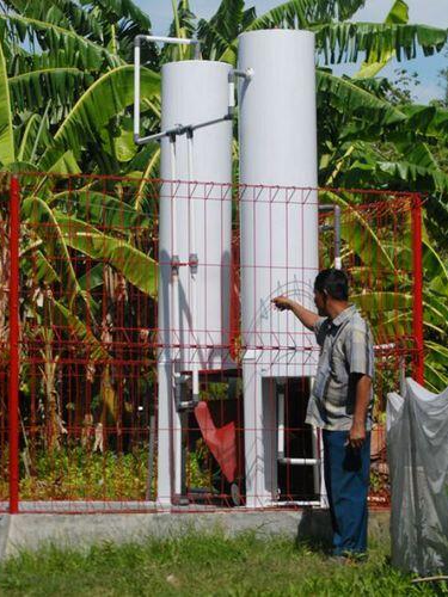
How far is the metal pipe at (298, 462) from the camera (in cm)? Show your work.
Edges: (277, 460), (319, 462)
True span ≈ 30.1 cm
Apparent span = sqrt((319 - 277)^2 + (462 - 460)^2) = 42 px
Focal length ≈ 1380 px
Depth = focal length * true span / apparent span = 1380 * 30.1 / 42 = 989.0 cm
